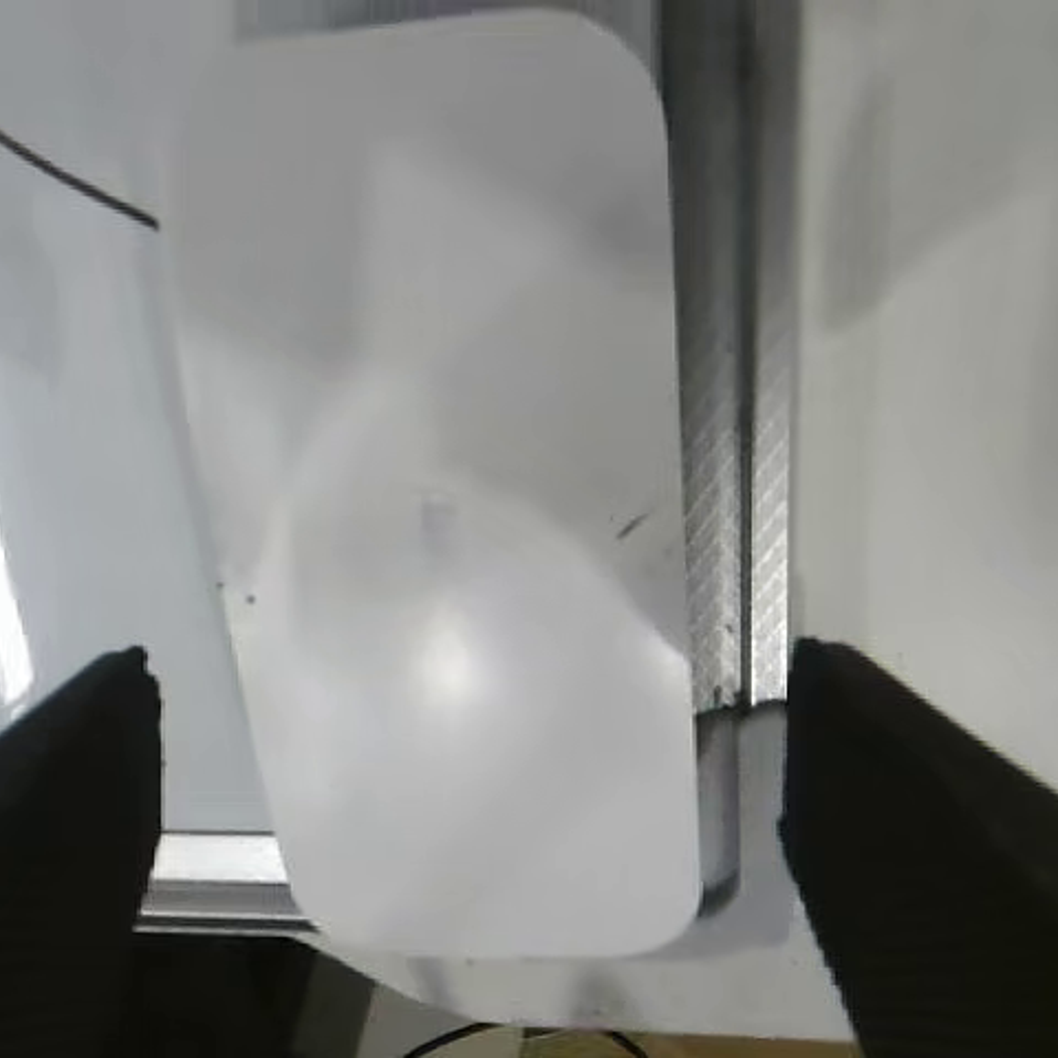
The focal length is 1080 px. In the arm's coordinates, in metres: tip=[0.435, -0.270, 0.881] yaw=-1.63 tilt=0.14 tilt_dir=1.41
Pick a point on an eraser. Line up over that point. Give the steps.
Eraser: pixel (452, 508)
Going straight down, the gripper lands at: (482, 635)
Error right in the picture ~ -0.004 m
Error up in the picture ~ 0.018 m
Picture right, in the arm's axes = (cos(yaw), sin(yaw)) = (cos(-1.63), sin(-1.63)) = (-0.059, -0.998)
Picture up, in the arm's axes = (-sin(yaw), cos(yaw)) = (0.998, -0.059)
Move = error right * picture right + error up * picture up = -0.004 * (-0.059, -0.998) + 0.018 * (0.998, -0.059) = (0.018, 0.003) m
Target = tip + move = (0.435, -0.270) + (0.018, 0.003) = (0.453, -0.267) m
Length of the move = sqrt(0.018**2 + 0.003**2) = 0.018 m
Lined up already (within 0.02 m)? 0.018 < 0.02, so yes
